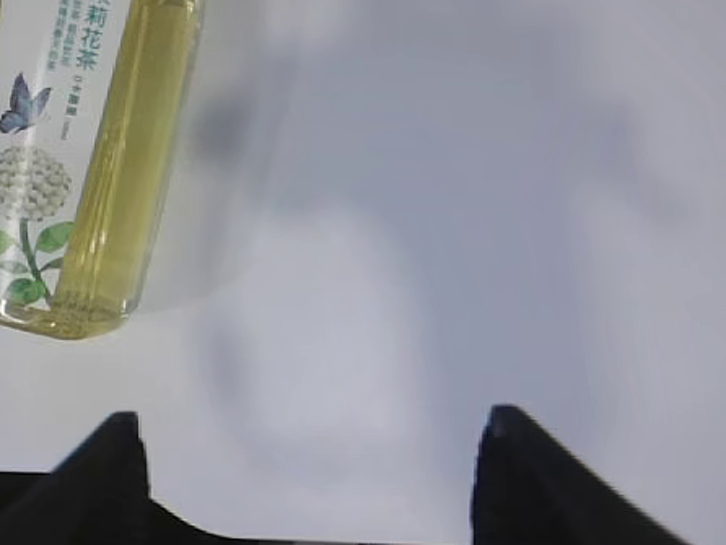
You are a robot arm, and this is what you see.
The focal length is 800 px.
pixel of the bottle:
(75, 116)
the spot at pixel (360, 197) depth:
32 cm.
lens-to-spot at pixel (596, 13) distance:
31 cm.
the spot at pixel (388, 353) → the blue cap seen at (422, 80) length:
Not in this picture.
